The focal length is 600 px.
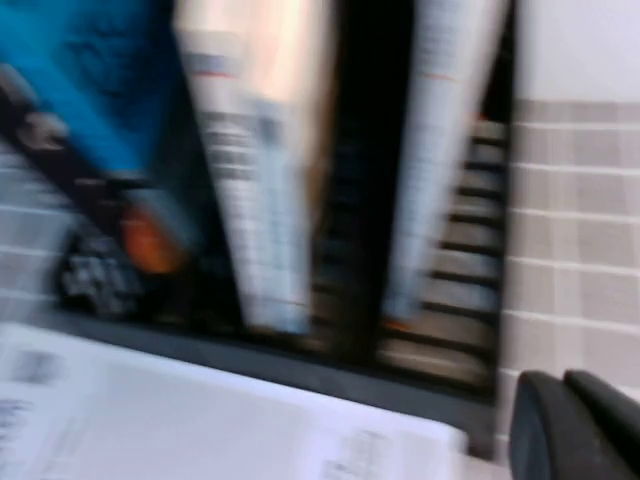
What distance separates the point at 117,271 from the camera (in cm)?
38.0

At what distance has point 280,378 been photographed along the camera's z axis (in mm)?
332

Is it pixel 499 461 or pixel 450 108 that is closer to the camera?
pixel 450 108

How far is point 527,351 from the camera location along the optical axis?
1.235 ft

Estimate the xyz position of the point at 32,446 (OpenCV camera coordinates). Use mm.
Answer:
(-167, 113, 358)

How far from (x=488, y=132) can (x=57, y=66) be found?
1.054 ft

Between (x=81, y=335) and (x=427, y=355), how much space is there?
21.3 cm

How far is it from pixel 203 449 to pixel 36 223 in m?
0.276

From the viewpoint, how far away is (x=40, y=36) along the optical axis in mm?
256

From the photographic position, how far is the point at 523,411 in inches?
4.35

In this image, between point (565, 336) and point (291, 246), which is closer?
point (291, 246)

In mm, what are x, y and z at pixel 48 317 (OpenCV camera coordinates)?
(-201, 48, 456)

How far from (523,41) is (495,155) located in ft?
0.273

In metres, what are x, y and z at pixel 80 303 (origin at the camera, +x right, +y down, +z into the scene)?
(-0.144, 0.030, 0.369)

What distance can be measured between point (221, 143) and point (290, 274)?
8.4cm

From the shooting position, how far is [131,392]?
1.185 feet

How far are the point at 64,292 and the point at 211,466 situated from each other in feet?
0.435

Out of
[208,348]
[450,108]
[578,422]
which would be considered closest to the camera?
[578,422]

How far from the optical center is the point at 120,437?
1.146 feet

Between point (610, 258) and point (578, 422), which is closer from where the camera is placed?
point (578, 422)

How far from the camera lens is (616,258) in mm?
398

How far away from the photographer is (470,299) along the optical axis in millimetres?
395

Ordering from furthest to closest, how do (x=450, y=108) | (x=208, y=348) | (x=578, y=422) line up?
(x=208, y=348)
(x=450, y=108)
(x=578, y=422)
